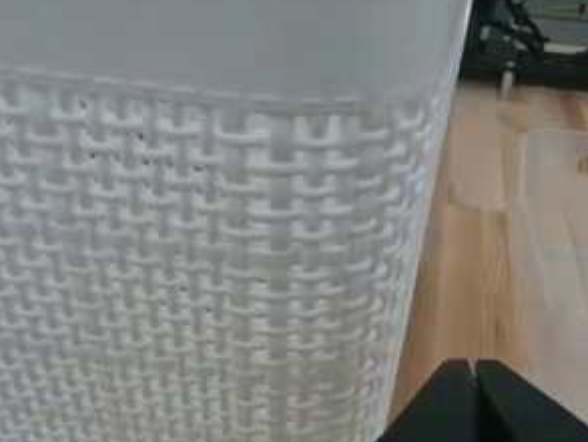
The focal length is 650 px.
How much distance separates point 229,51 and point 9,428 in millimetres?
108

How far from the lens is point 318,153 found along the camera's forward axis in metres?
0.104

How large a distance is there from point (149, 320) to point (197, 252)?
0.020 m

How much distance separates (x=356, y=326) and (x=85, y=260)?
5.1 centimetres

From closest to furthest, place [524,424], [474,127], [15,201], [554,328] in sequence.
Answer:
[524,424] → [15,201] → [554,328] → [474,127]

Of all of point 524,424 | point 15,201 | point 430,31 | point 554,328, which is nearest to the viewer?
point 524,424

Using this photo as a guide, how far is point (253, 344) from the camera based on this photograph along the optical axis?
12.7 centimetres

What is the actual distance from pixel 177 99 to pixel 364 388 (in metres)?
0.066

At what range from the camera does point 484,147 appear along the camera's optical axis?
534mm

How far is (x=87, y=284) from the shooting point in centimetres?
13.0

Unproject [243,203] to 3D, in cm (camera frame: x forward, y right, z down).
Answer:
(11.1, -0.8, -0.3)

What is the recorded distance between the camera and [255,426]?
138 mm

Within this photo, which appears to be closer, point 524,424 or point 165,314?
point 524,424

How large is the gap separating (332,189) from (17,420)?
0.098m

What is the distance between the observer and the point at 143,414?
0.472 feet

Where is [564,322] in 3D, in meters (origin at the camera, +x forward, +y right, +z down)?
(0.339, 0.150, 0.056)

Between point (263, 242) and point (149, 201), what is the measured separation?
2.0 centimetres

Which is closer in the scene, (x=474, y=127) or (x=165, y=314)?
(x=165, y=314)

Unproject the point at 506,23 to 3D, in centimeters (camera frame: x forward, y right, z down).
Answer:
(73.1, 24.3, -22.7)

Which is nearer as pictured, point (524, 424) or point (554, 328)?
point (524, 424)

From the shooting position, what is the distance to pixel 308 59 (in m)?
0.098

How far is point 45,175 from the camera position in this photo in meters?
0.120

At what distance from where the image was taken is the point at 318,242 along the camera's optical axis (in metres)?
0.111
